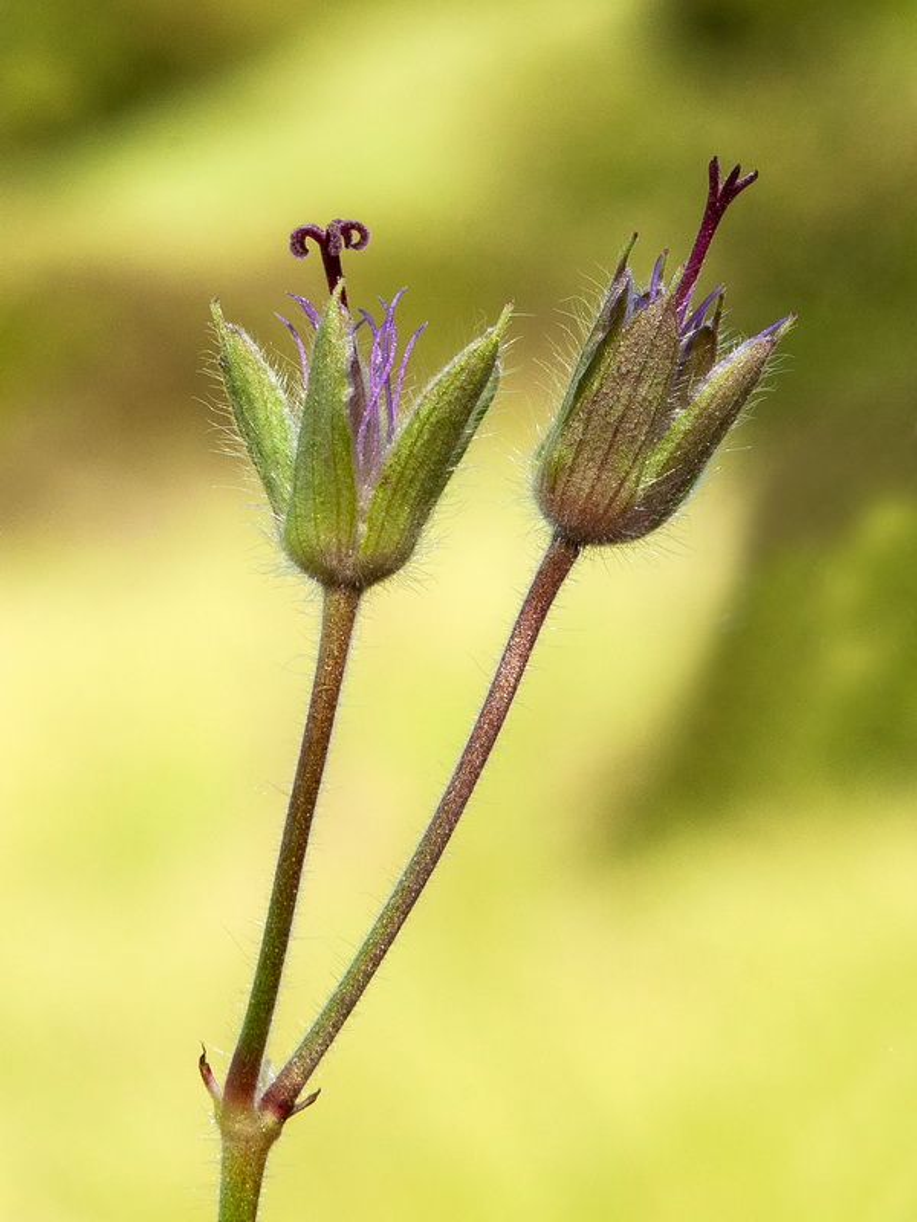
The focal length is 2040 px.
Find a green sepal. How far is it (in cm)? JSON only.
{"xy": [324, 457], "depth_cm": 7.0}
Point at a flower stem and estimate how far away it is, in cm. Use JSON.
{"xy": [433, 834], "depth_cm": 7.0}
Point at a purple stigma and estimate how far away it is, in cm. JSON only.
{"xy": [709, 225], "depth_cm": 7.0}
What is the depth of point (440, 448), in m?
0.071
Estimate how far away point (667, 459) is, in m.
0.072
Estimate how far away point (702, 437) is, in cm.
7.1
